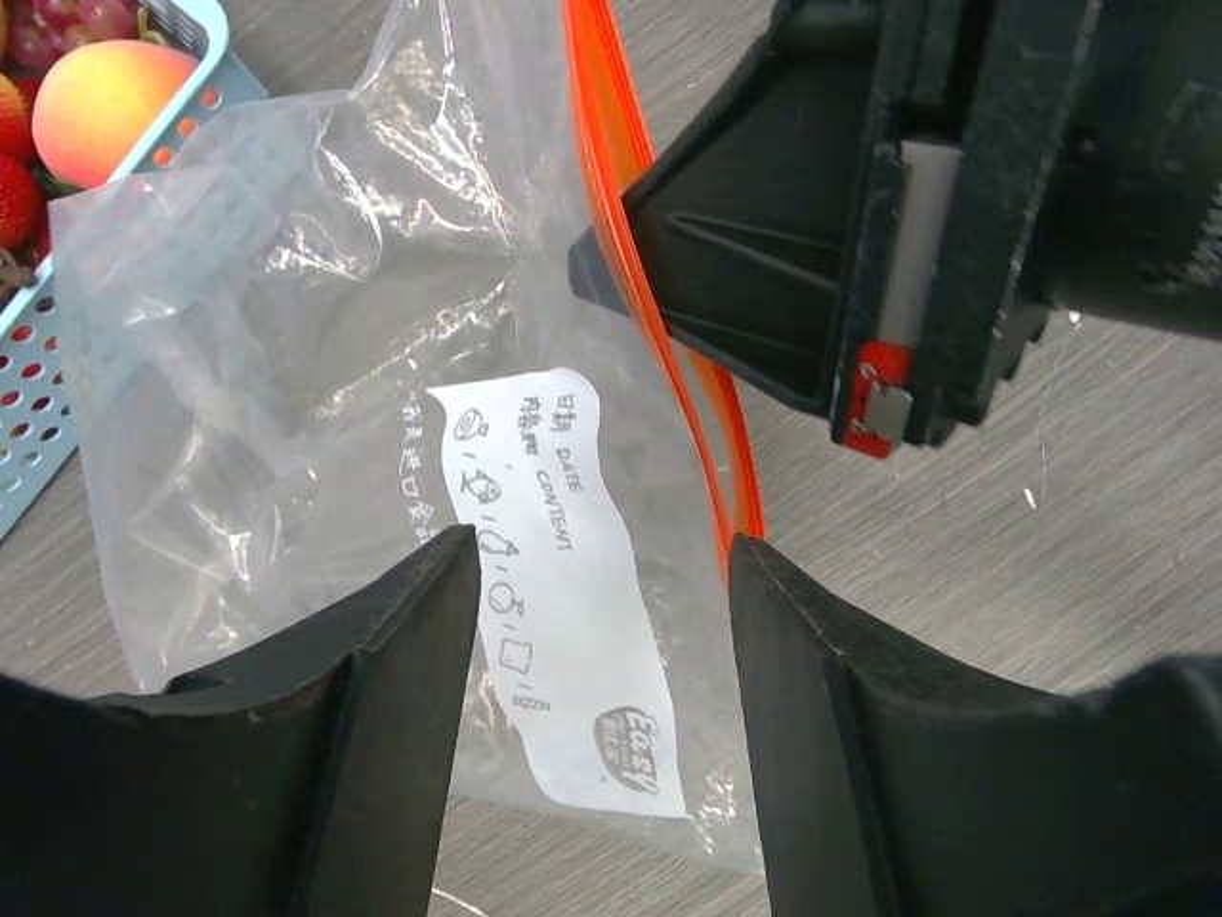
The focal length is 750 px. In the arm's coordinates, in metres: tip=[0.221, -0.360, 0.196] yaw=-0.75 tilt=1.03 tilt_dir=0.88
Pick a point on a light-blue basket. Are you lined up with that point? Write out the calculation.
Light-blue basket: pixel (35, 415)
Going straight down, the gripper lands at: (642, 559)
Gap right in the picture ≈ -0.262 m
Gap up in the picture ≈ 0.060 m
Picture right, in the arm's axes = (cos(yaw), sin(yaw)) = (cos(-0.75), sin(-0.75)) = (0.732, -0.682)
Picture up, in the arm's axes = (-sin(yaw), cos(yaw)) = (0.682, 0.732)
Move = gap right × picture right + gap up × picture up = -0.262 × (0.732, -0.682) + 0.060 × (0.682, 0.732) = (-0.151, 0.223) m
Goal = tip + move = (0.221, -0.360) + (-0.151, 0.223) = (0.070, -0.137) m
Length of the move = √((-0.151)² + 0.223²) = 0.269 m
Lined up (within 0.02 m)? 0.269 ≥ 0.02, so no
